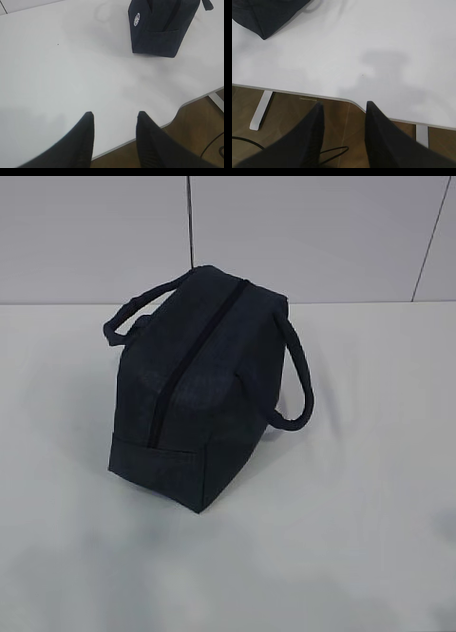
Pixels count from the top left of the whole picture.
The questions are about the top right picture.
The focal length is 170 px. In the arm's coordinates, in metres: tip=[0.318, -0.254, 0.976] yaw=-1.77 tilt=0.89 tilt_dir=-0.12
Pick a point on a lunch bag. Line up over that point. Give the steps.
Lunch bag: pixel (266, 14)
Where the gripper would land: (359, 156)
Offset right in the picture: about -0.187 m
Offset up in the picture: about 0.281 m
Picture right, in the arm's axes = (cos(yaw), sin(yaw)) = (cos(-1.77), sin(-1.77)) = (-0.198, -0.980)
Picture up, in the arm's axes = (-sin(yaw), cos(yaw)) = (0.980, -0.198)
Move = offset right * picture right + offset up * picture up = -0.187 * (-0.198, -0.980) + 0.281 * (0.980, -0.198) = (0.312, 0.128) m
New position = tip + move = (0.318, -0.254) + (0.312, 0.128) = (0.630, -0.126) m
Length of the move = sqrt(0.312^2 + 0.128^2) = 0.337 m
Lined up already (within 0.02 m)? 0.337 >= 0.02, so no
